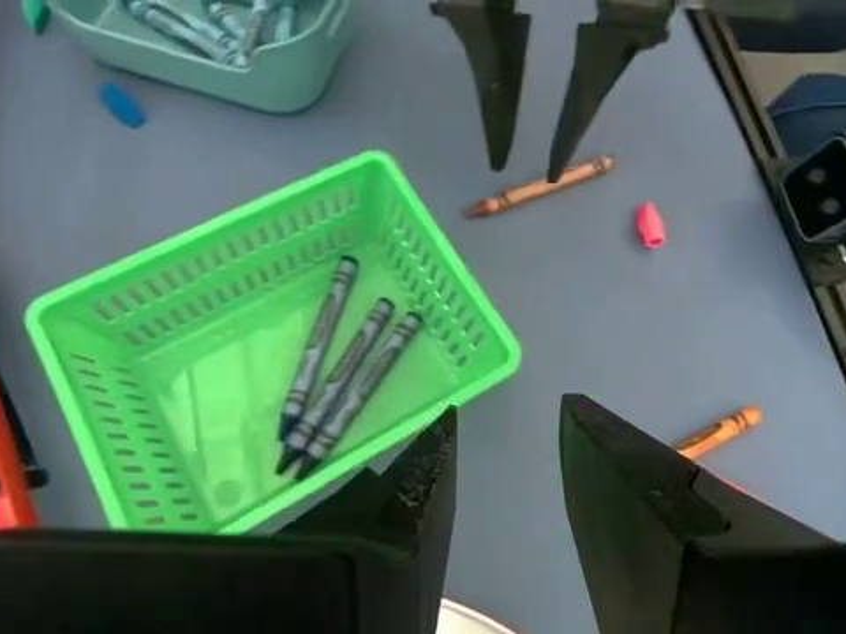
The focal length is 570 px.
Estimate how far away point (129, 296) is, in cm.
22.6
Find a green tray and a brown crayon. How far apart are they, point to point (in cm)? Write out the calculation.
Green tray: pixel (168, 337), depth ≈ 25.8 cm
Brown crayon: pixel (587, 169), depth ≈ 31.2 cm
Difference across the image ≈ 22.3 cm
Depth difference = 31.2 - 25.8 = 5.4 cm
Total distance = √(difference across the image² + depth difference²) = √(22.3² + 5.4²) = 22.9 cm
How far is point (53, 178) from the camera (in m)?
0.29
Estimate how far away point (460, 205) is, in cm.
30.4
